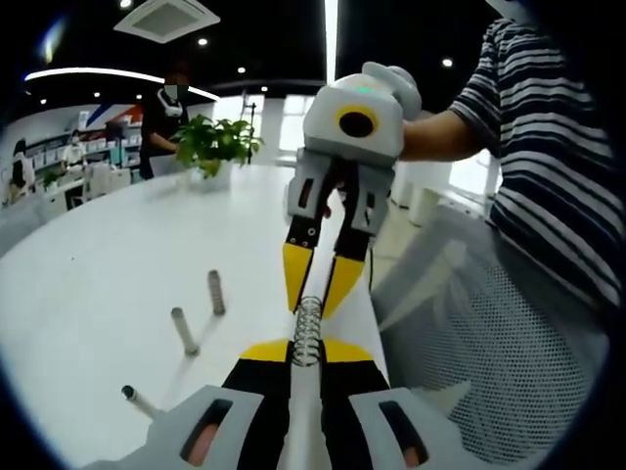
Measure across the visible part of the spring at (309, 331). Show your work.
Physical span ~ 1.5 cm
Edges: (295, 331), (320, 331)
Span in the image = 320 - 295 = 25 px
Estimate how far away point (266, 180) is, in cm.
107.1
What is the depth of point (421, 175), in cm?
388.8
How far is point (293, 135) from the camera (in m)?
4.159
